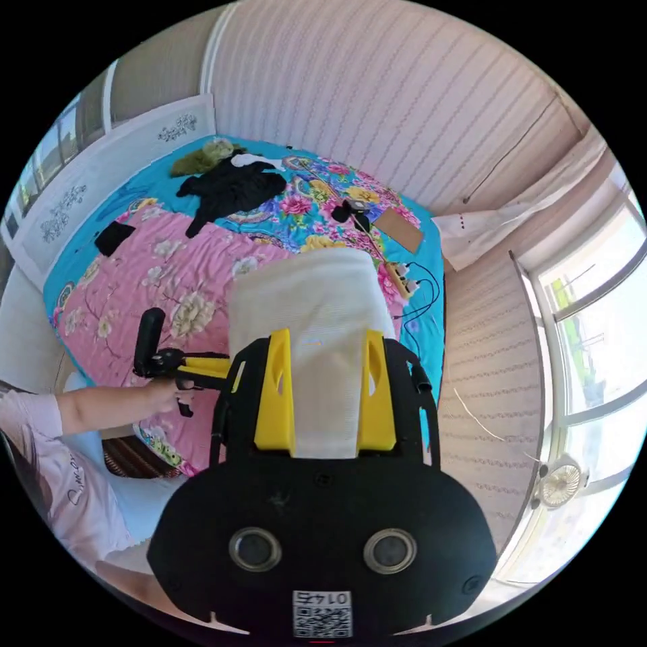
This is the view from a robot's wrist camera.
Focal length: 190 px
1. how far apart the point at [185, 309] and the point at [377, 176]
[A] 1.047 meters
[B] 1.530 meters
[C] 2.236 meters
[B]
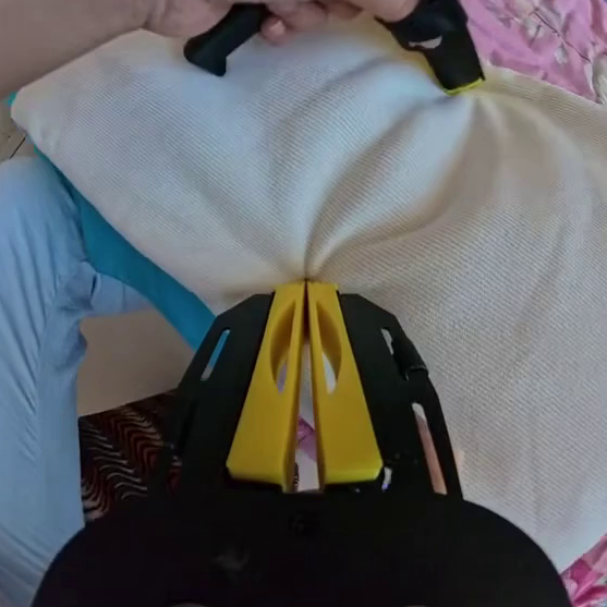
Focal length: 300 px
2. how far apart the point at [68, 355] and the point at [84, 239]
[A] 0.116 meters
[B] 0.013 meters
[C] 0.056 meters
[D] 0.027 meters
[A]
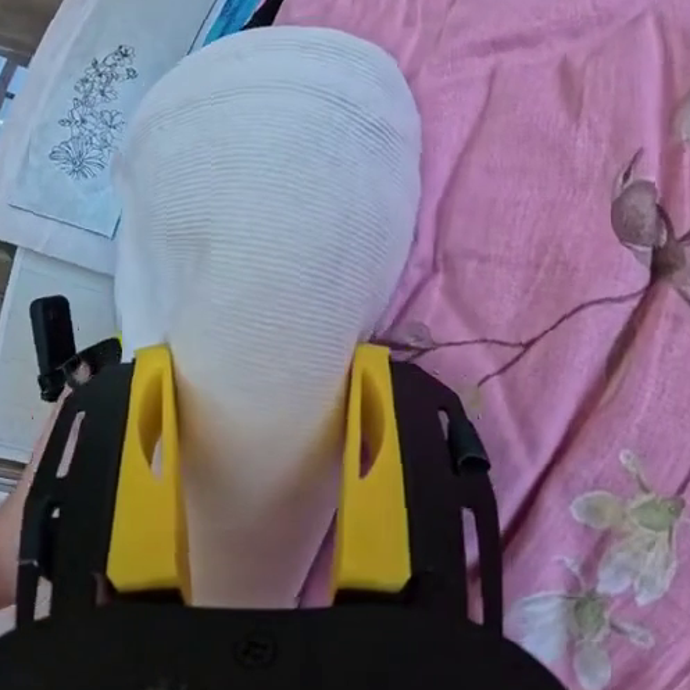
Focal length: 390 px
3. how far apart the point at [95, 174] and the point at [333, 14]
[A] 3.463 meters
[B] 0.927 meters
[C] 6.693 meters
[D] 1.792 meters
[B]
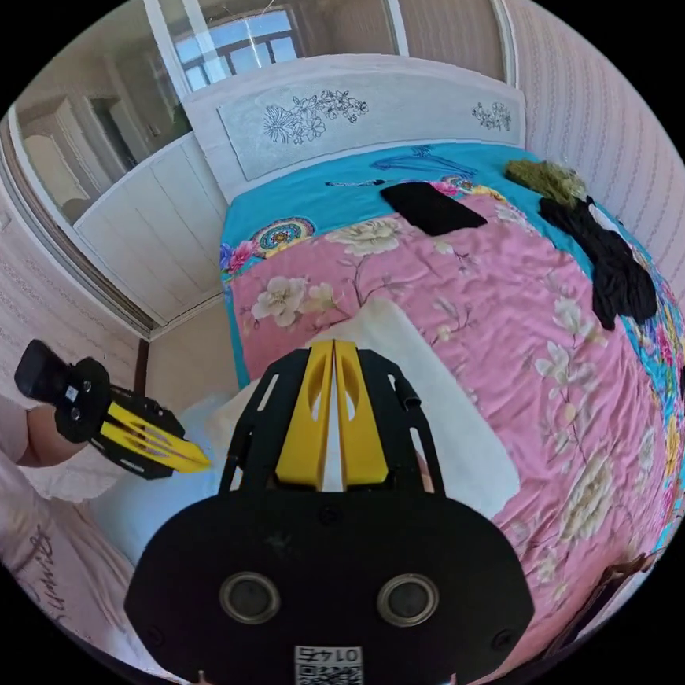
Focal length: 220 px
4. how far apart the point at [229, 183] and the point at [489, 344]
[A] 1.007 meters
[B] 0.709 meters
[A]
